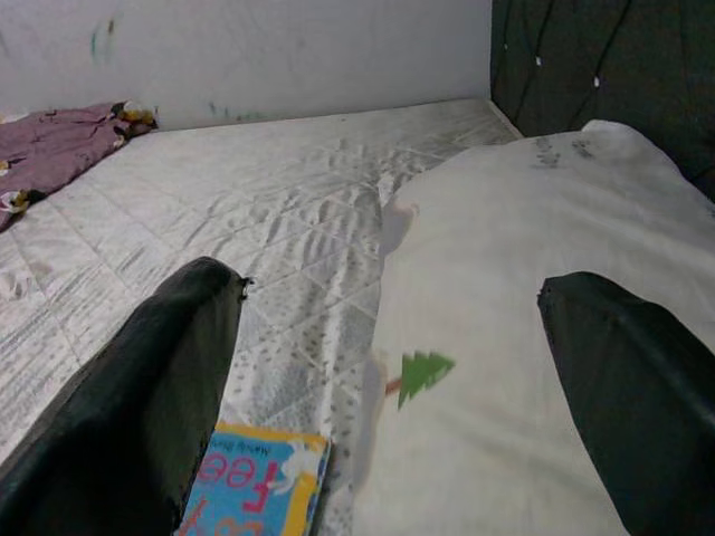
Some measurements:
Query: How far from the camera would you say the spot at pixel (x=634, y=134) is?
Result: Approximately 53.4cm
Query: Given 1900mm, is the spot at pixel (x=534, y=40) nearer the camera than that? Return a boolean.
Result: True
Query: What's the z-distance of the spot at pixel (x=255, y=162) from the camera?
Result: Approximately 111.4cm
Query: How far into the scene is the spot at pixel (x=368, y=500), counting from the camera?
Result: Approximately 27.6cm
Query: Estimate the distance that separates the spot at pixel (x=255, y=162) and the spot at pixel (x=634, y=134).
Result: Approximately 82.1cm
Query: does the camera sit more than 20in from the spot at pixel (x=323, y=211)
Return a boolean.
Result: True
